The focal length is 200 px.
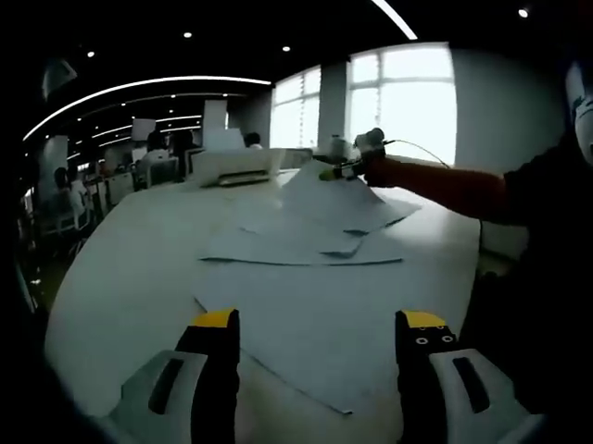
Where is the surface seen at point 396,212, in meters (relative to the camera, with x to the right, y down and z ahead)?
(0.220, -0.026, 0.477)

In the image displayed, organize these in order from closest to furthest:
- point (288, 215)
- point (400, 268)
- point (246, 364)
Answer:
point (246, 364)
point (400, 268)
point (288, 215)

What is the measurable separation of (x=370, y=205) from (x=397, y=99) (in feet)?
8.368

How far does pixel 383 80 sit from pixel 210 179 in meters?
2.786

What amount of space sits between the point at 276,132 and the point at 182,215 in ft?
14.607

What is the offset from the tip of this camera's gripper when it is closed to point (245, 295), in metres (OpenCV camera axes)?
(-0.068, 0.026, 0.062)

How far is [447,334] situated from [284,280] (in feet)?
0.586

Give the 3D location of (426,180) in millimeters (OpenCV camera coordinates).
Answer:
(223, -81, 327)

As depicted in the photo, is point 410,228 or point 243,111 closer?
point 410,228

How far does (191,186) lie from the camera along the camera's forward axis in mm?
754

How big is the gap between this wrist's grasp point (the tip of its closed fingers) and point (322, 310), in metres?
0.062

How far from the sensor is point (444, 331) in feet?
0.226

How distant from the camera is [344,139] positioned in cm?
239.8

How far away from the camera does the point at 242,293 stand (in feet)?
0.617

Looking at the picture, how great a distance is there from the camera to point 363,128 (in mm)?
2674

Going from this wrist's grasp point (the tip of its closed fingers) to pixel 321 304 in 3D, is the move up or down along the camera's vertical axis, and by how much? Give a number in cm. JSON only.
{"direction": "down", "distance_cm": 3.1}

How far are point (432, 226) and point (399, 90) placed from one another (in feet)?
8.681

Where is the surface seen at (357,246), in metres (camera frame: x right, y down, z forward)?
(0.070, 0.038, 0.297)

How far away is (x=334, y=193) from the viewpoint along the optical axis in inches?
18.85

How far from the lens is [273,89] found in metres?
3.963

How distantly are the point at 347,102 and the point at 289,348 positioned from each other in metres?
3.303

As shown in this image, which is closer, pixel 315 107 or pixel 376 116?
pixel 376 116

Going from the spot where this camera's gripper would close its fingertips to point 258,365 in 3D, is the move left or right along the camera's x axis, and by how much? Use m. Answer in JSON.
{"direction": "left", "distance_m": 0.037}

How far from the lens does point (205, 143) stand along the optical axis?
0.904 metres

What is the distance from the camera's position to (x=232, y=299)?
0.178 metres

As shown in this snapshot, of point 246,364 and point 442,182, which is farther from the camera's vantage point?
point 442,182

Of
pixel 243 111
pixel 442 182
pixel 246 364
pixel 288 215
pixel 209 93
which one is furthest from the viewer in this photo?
pixel 243 111
